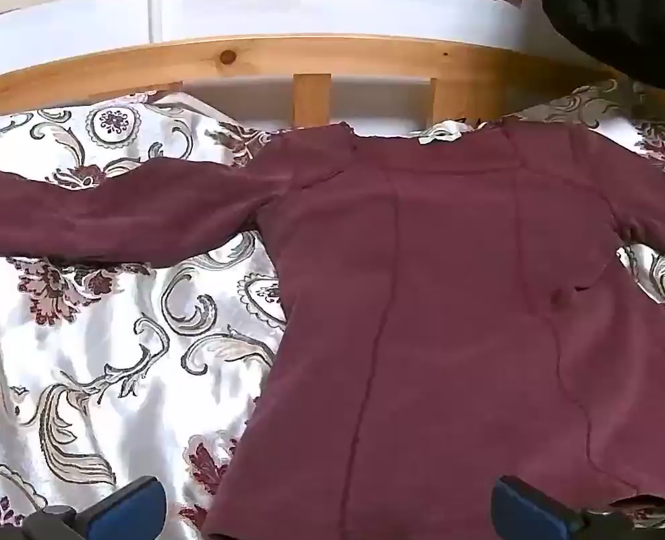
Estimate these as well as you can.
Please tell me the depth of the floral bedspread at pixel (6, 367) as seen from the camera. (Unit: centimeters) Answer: 27
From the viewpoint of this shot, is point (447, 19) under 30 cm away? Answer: No
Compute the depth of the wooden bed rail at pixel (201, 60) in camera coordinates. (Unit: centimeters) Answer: 59
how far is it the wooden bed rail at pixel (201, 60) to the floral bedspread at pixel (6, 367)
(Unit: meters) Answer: 0.46
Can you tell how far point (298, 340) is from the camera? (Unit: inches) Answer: 13
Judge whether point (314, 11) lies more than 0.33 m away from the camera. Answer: Yes
